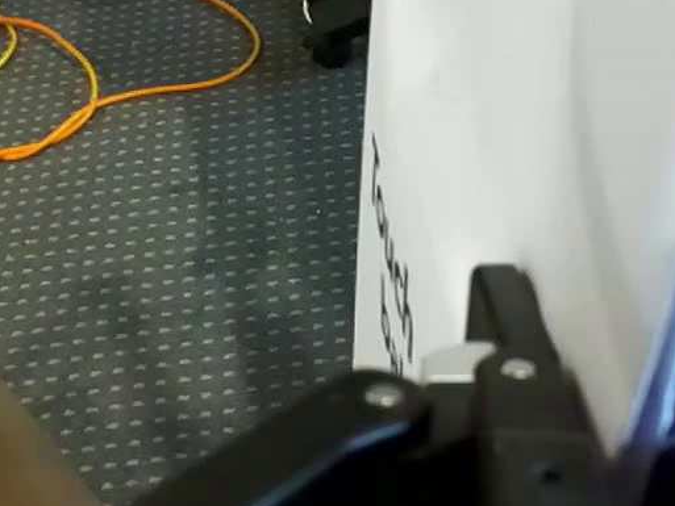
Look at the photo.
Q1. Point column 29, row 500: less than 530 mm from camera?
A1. yes

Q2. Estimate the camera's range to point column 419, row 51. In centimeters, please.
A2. 18.9

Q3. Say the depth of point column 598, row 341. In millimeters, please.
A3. 124

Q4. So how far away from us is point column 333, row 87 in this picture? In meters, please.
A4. 1.456

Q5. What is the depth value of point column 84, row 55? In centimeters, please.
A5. 159.6

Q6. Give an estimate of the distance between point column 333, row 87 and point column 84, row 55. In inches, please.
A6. 17.3

